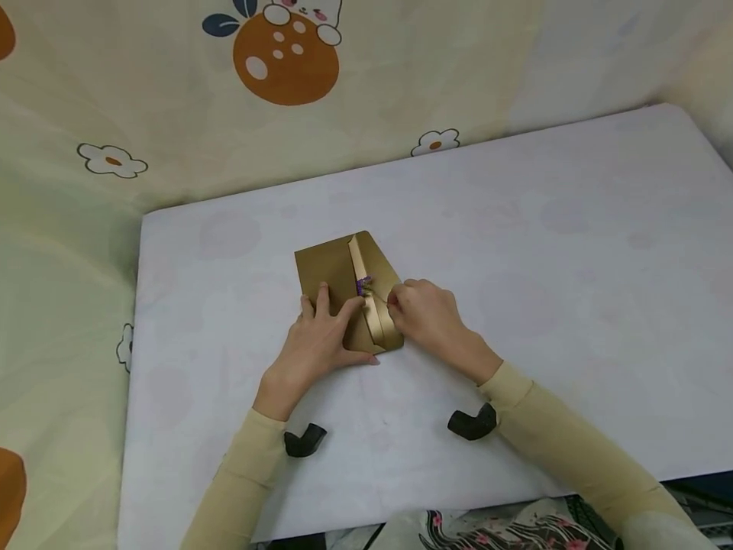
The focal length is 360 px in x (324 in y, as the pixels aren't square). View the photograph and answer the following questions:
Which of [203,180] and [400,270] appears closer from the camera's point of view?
[400,270]

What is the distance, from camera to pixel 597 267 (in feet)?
1.67

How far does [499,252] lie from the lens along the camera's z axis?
546mm

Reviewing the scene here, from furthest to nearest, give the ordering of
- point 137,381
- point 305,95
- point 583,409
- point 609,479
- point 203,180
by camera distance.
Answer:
1. point 203,180
2. point 137,381
3. point 305,95
4. point 583,409
5. point 609,479

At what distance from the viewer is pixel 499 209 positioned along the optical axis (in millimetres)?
574

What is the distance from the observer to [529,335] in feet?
1.60

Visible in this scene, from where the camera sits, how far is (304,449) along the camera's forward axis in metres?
0.44

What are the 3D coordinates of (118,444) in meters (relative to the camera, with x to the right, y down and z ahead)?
(-0.351, 0.267, 0.510)

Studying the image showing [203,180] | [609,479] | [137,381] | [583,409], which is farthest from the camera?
[203,180]

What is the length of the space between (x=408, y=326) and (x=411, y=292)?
0.152ft

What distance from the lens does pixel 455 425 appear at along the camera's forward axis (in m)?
0.41

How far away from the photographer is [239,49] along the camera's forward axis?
0.44 m

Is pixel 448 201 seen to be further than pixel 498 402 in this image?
Yes

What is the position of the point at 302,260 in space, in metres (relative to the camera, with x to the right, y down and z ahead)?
(-0.107, -0.026, 0.597)

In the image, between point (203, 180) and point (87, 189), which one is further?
point (203, 180)

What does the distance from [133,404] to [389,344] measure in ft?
1.32

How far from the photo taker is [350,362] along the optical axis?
1.613ft

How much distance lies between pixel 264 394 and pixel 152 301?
0.32 m

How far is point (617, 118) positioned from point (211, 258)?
796 millimetres

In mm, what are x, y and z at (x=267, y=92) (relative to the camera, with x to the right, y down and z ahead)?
(-137, -279, 492)

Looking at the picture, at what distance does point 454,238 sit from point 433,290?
15.8 cm

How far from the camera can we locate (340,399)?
508 mm

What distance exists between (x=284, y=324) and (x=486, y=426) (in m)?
0.33
